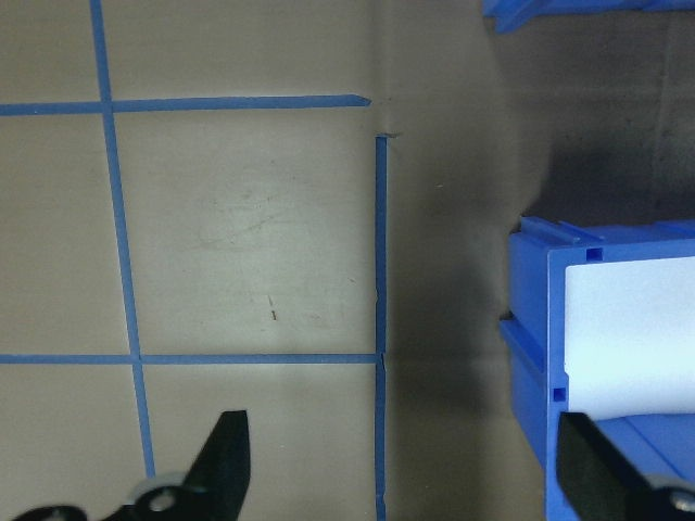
| the surface at column 320, row 305 distance from lens | 47.2 centimetres |
| the surface at column 479, row 293 distance from lens | 46.4 centimetres |
| the surface at column 9, row 300 distance from lens | 48.3 centimetres |
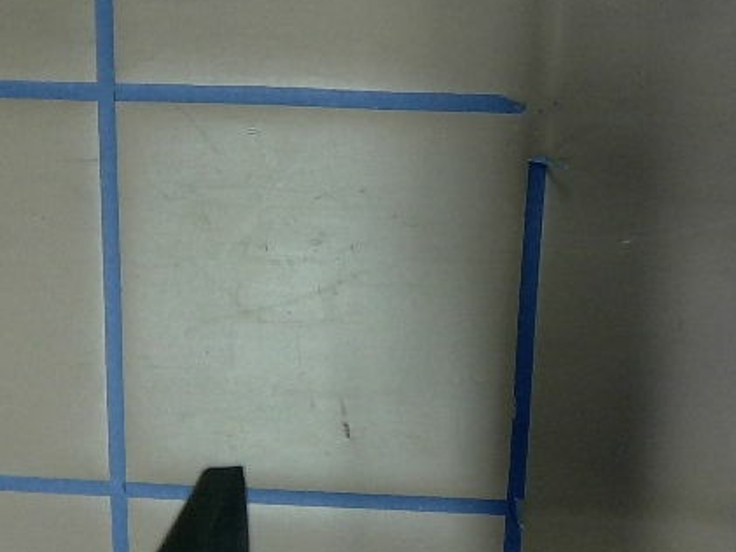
| the surface at column 530, row 322 distance from lens | 45.8 centimetres |
| the surface at column 124, row 453 distance from lens | 50.2 centimetres |
| the surface at column 682, row 158 distance from lens | 42.8 centimetres |
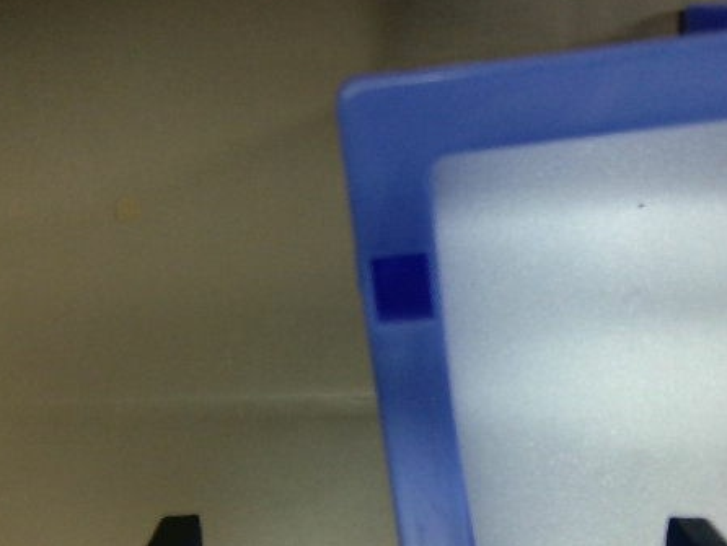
| the surface at column 667, row 295 distance from lens | 23.6 centimetres |
| the surface at column 64, row 307 distance from lens | 25.7 centimetres |
| the surface at column 51, row 388 distance from lens | 26.7 centimetres |
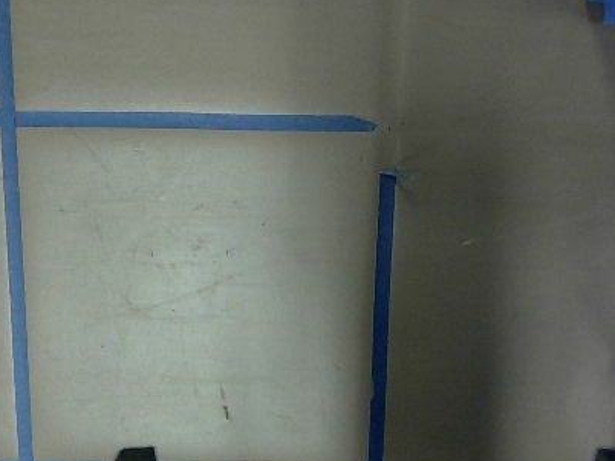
| the surface at column 75, row 218 distance from lens | 45.4 centimetres |
| the surface at column 78, row 83 distance from lens | 43.9 centimetres |
| the surface at column 68, row 187 distance from lens | 45.1 centimetres |
